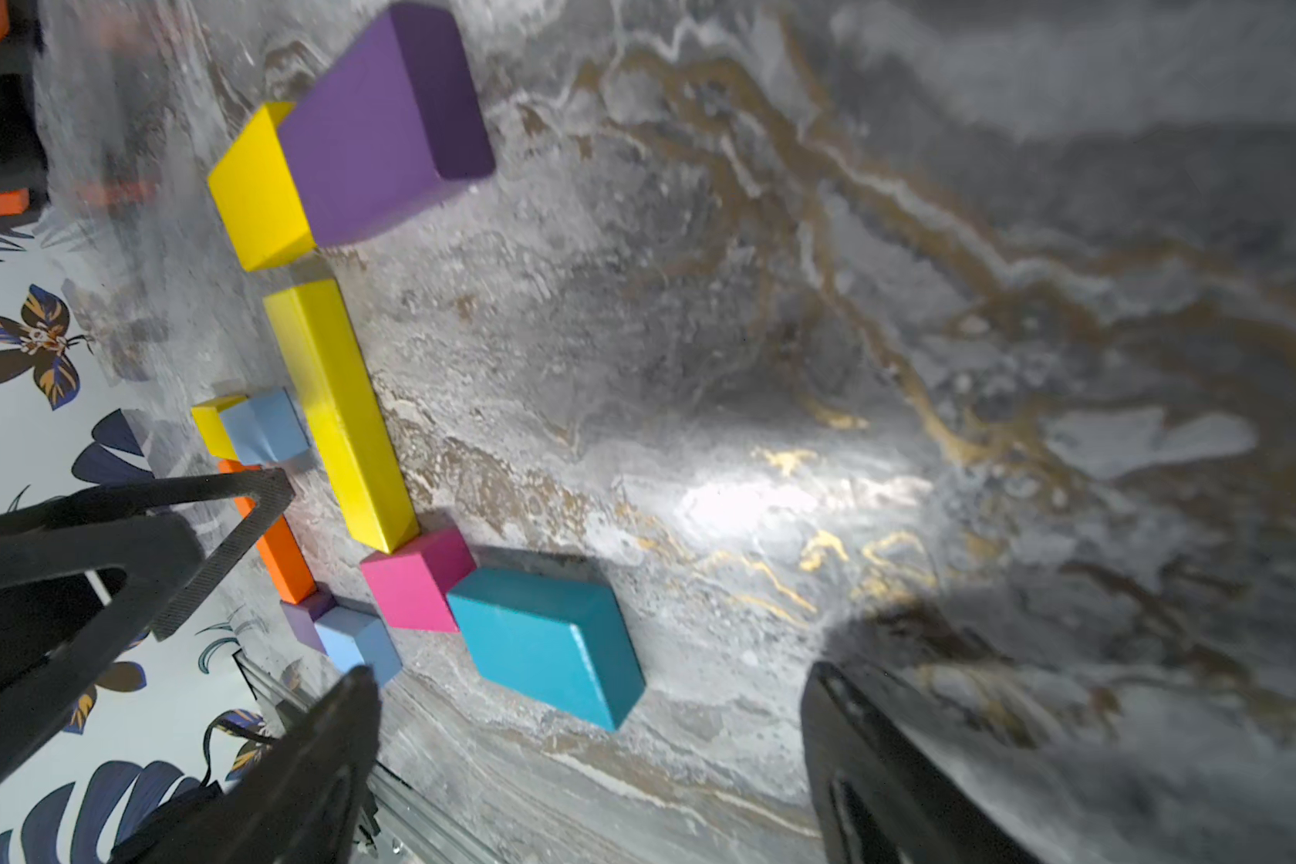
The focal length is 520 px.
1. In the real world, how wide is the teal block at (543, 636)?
Best guess: 3.7 centimetres.
